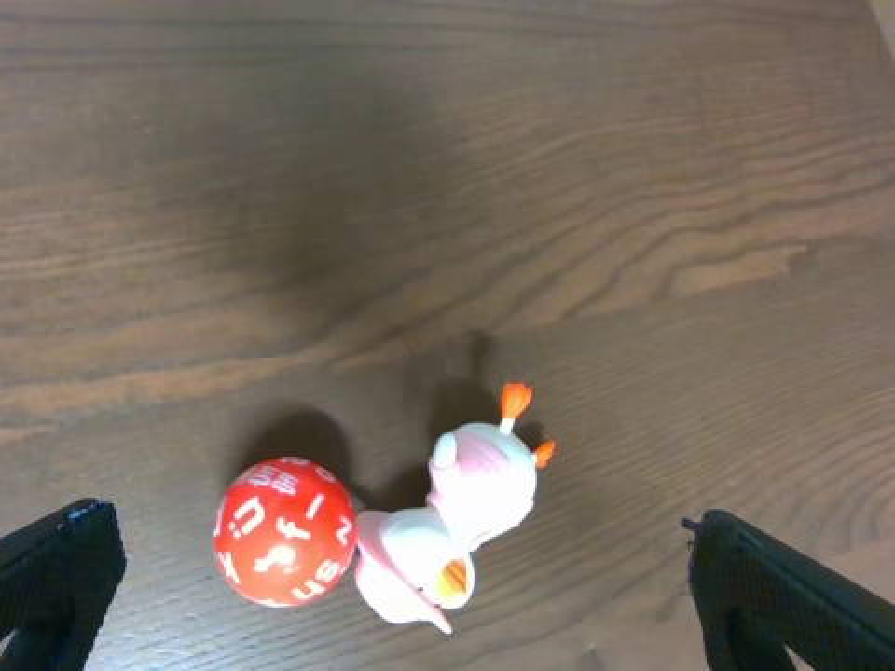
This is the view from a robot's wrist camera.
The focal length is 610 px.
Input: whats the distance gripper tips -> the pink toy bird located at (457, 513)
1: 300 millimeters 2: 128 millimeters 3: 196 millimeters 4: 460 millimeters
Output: 3
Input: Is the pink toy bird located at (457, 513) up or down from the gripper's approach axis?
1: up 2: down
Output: 2
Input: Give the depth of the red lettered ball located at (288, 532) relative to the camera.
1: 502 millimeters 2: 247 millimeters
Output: 2
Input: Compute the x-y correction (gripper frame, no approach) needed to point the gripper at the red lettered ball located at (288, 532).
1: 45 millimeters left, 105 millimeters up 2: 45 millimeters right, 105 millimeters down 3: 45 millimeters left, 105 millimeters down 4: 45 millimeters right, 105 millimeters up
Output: 3
